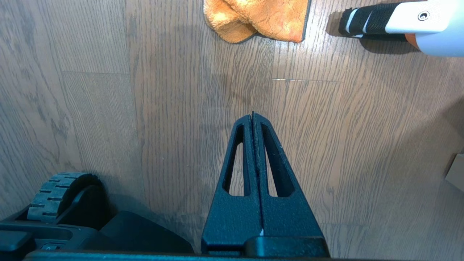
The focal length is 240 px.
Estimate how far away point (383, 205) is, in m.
0.498
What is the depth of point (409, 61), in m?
0.397
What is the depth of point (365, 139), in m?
0.449
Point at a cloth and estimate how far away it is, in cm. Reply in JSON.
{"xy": [259, 18], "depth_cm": 33.6}
